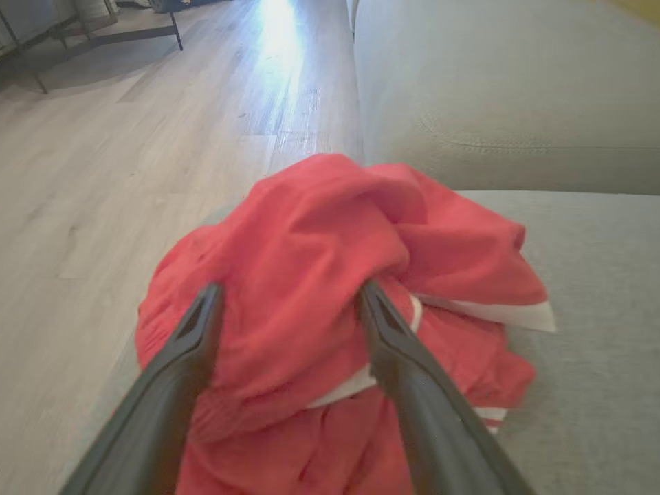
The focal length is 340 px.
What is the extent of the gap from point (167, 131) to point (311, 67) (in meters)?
0.723

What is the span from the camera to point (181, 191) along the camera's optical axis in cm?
90.8

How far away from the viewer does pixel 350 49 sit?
1657 millimetres

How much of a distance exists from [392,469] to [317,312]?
0.196 feet

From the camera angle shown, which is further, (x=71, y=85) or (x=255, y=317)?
(x=71, y=85)

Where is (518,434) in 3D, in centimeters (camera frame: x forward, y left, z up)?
(16.8, -9.2, -9.1)

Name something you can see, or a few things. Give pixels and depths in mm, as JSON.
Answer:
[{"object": "red garment", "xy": [322, 227], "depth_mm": 104}]

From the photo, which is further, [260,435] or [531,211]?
[531,211]

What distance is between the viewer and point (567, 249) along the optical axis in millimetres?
257

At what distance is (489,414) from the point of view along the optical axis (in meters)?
0.164

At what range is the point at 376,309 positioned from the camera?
91mm

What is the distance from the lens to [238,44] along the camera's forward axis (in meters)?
1.761

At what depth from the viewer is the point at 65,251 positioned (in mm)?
750

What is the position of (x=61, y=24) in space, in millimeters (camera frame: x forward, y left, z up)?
(1951, 1718, 1451)

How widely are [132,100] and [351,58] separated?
987 millimetres

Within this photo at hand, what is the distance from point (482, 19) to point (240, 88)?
38.88 inches

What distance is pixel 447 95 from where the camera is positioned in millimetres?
492

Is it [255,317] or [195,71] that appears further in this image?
[195,71]
